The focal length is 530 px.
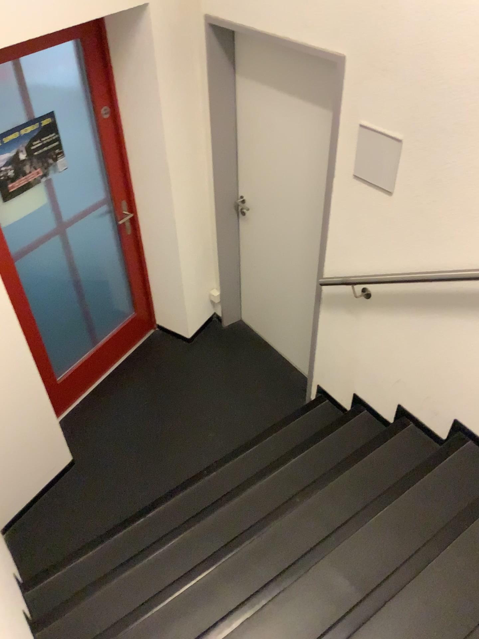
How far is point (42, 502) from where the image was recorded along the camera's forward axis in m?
2.83

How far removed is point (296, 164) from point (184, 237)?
0.90 meters

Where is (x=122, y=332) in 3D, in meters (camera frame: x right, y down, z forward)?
(-0.80, 0.13, 3.65)

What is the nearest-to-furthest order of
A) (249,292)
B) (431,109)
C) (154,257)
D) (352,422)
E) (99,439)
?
(431,109) → (352,422) → (99,439) → (154,257) → (249,292)

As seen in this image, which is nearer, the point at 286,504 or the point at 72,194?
the point at 286,504

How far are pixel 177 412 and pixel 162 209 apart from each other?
1.24 meters

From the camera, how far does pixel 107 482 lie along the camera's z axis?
2916 mm

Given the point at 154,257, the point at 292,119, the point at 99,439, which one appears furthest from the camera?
the point at 154,257

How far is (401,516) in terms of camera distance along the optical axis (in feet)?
6.63

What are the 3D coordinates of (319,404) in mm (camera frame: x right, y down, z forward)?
(480, 543, 3135)

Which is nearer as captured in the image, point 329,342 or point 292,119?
point 292,119

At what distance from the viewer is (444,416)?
7.71 ft

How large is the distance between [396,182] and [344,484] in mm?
1296

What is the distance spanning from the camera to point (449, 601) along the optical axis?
1617 millimetres

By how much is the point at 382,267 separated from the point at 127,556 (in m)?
1.71

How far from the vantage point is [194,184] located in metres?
3.14

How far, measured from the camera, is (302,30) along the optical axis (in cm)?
212

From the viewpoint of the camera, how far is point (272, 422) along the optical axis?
3139mm

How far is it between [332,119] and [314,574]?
5.73 ft

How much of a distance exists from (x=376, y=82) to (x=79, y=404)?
252 centimetres

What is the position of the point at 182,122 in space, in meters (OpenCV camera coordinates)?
(-0.31, -1.04, 2.88)

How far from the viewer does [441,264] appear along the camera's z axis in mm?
2020
